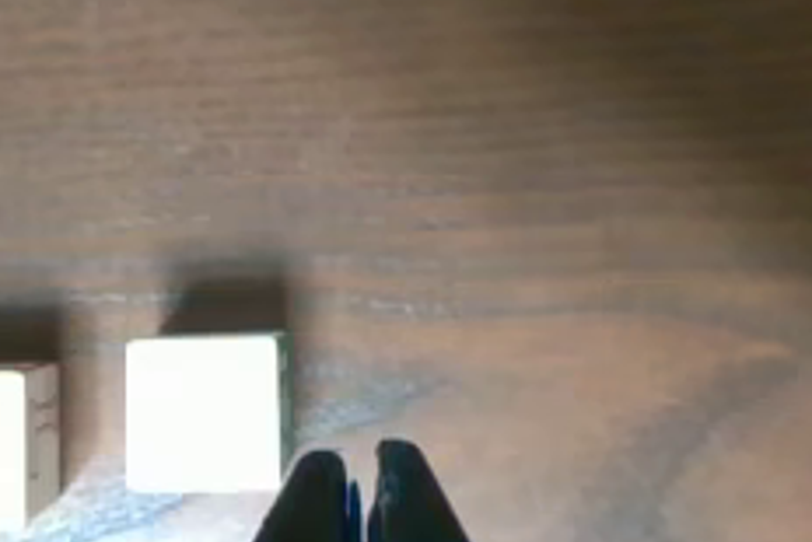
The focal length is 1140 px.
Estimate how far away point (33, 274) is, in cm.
26.1
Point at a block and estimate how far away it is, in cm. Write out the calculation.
Position in the image: (204, 382)
Endpoints: (127, 414), (285, 414)
Size in pixels = 285 − 127 = 158 px
Physical size ≈ 3.1 cm
Distance = focal length × physical size ÷ size in pixels = 1140 × 3.1 ÷ 158 = 22.4 cm
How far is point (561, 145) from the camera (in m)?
0.260
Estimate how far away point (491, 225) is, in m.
0.258
